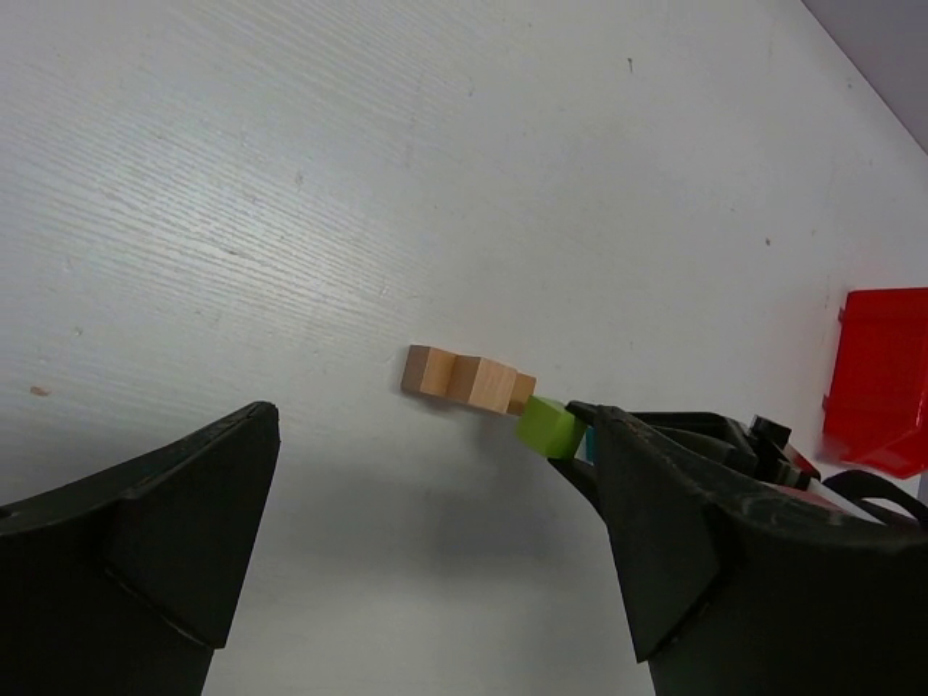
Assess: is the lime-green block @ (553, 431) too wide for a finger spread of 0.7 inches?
yes

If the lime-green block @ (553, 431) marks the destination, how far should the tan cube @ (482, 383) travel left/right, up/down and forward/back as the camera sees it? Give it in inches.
right: 1.4, down: 1.0, back: 0.1

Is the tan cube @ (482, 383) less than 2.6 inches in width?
yes

